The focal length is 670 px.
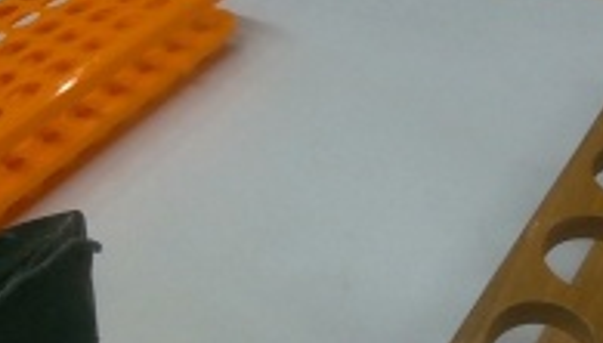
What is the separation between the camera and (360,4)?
0.429 metres

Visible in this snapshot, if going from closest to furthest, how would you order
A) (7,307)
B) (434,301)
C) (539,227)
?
(7,307) < (539,227) < (434,301)

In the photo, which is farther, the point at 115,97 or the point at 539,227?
the point at 115,97

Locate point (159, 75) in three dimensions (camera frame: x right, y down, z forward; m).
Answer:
(-0.077, -0.052, 0.378)

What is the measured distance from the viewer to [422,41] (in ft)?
1.259

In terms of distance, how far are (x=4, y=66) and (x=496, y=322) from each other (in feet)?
0.997

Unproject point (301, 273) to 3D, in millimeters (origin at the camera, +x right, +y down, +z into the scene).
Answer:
(1, 42, 276)

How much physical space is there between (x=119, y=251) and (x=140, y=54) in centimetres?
10.9

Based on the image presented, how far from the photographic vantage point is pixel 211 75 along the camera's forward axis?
1.316ft

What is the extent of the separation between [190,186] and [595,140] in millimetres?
204

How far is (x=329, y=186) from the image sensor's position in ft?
1.019

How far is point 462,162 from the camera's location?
11.99 inches

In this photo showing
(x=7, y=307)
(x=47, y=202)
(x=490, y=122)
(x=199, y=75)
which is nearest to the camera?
(x=7, y=307)

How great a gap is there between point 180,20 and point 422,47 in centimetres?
13.4

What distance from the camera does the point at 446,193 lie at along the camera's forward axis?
29.2cm

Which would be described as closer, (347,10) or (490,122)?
(490,122)

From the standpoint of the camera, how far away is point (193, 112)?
0.378 meters

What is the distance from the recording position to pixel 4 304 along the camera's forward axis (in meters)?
0.067

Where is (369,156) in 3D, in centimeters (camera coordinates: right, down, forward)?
(3.3, -0.7, 32.0)

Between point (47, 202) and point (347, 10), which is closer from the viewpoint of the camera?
point (47, 202)

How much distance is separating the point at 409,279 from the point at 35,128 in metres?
0.190

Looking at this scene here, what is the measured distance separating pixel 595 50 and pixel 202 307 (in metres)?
0.238

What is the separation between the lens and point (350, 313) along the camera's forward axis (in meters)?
0.256
